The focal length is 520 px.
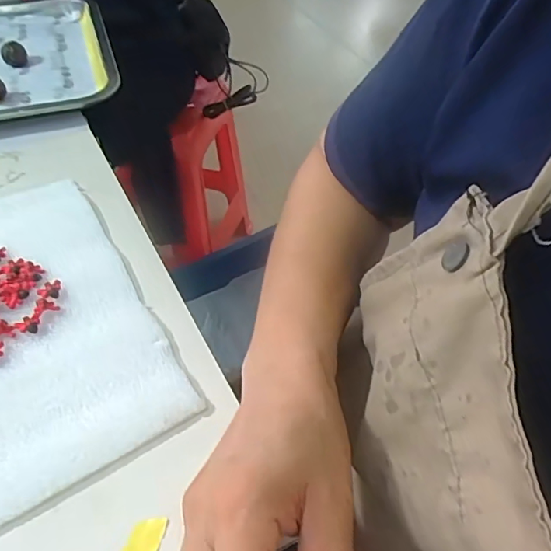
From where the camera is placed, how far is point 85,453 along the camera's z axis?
27.1cm

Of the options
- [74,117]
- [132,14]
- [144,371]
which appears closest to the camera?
[144,371]

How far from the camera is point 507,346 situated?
164 millimetres

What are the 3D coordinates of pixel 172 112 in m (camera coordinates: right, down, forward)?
(-0.218, -0.346, 1.097)

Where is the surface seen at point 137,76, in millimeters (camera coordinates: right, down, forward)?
(-254, -364, 947)

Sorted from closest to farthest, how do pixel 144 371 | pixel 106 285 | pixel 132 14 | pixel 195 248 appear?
pixel 144 371 < pixel 106 285 < pixel 132 14 < pixel 195 248

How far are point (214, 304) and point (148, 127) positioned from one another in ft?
1.285

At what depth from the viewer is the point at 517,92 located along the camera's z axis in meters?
0.196

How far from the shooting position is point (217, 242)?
1.427 metres

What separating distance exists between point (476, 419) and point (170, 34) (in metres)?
0.880

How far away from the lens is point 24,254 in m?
0.360

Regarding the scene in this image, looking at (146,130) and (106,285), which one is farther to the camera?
(146,130)

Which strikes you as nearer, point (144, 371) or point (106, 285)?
point (144, 371)

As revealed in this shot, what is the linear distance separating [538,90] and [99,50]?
490 mm

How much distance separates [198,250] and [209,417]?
885 mm

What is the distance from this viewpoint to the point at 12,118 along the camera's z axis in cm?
47.0

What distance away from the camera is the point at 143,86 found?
980 mm

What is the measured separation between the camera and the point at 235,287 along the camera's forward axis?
45.88 inches

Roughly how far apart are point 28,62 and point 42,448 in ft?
1.507

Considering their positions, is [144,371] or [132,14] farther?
[132,14]

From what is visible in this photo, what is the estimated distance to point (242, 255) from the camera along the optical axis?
44.57 inches

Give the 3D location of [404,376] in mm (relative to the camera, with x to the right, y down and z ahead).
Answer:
(52, 40, 208)

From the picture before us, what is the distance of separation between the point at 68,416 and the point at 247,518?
0.150m
